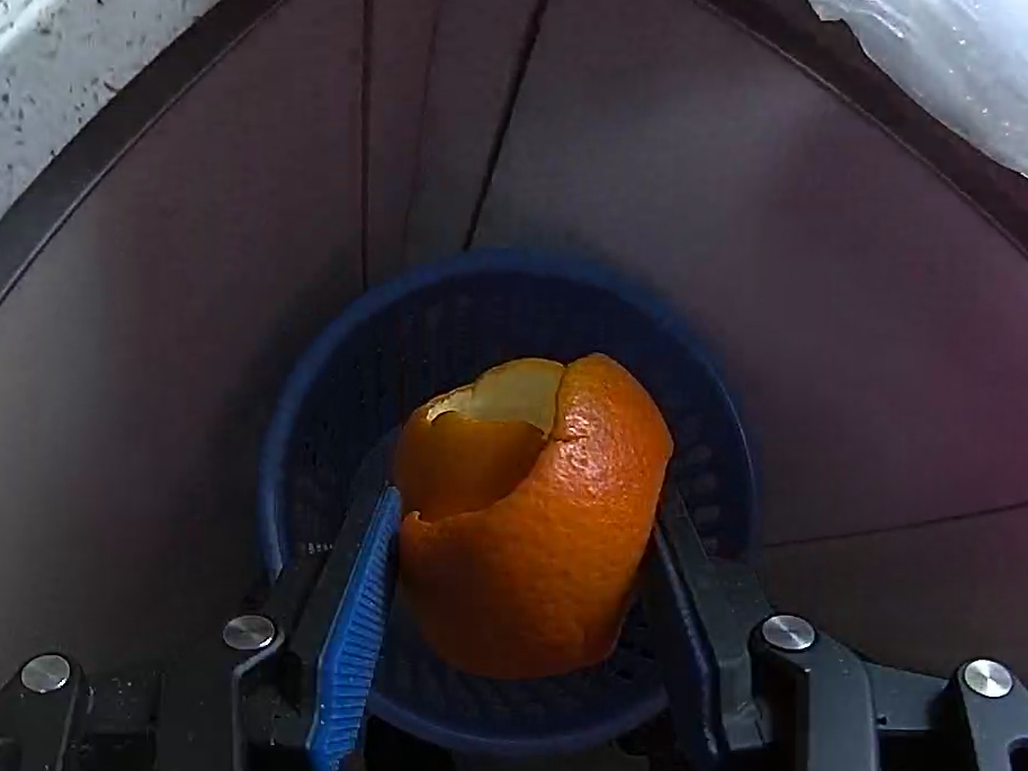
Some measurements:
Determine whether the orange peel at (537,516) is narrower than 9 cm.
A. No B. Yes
B. Yes
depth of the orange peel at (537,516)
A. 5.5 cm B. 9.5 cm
B. 9.5 cm
